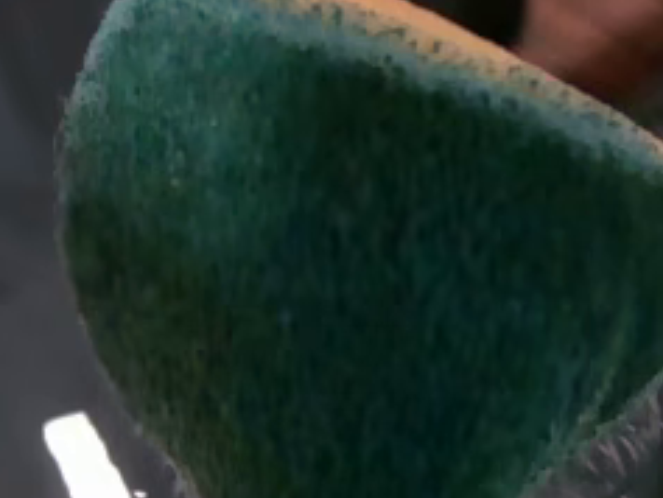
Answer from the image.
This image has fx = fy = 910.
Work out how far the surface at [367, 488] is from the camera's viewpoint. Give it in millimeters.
69 mm.
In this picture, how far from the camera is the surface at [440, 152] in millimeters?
70 mm.
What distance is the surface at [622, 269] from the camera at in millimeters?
72 mm.
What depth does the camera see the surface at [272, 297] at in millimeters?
69 mm.
